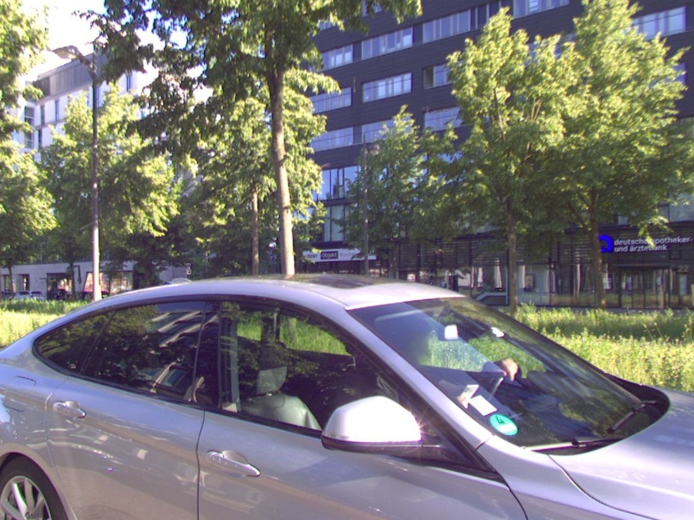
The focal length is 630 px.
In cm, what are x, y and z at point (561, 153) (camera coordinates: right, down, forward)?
(594, -293, 1939)

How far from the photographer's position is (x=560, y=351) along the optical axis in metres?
3.04

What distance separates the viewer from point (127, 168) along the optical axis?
28.4 m

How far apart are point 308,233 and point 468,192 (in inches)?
773

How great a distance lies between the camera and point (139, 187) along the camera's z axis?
28.8 meters

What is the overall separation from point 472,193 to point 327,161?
34.6 metres

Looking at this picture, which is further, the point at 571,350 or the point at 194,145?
the point at 194,145

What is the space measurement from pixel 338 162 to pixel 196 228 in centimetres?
1679

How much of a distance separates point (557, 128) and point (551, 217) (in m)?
9.71

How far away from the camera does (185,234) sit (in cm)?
3911

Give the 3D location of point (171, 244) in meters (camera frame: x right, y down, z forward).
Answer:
(-12.59, -1.10, 43.96)

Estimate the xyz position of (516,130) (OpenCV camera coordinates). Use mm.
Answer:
(4565, -3463, 18687)

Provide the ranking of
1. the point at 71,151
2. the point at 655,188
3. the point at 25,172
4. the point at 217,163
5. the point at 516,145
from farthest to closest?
the point at 25,172 → the point at 71,151 → the point at 655,188 → the point at 217,163 → the point at 516,145

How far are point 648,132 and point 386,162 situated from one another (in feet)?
39.7

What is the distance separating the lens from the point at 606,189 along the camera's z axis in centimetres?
2816

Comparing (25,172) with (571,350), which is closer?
(571,350)

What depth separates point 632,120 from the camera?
2752 centimetres

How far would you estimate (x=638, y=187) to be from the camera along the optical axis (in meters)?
27.4

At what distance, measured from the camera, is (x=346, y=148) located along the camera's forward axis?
2060 inches

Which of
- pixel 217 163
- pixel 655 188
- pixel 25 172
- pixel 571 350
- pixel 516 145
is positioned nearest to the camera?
pixel 571 350

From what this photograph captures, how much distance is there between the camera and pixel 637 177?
27.2 m

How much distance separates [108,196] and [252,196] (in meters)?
8.55

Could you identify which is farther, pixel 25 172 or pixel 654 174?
pixel 25 172
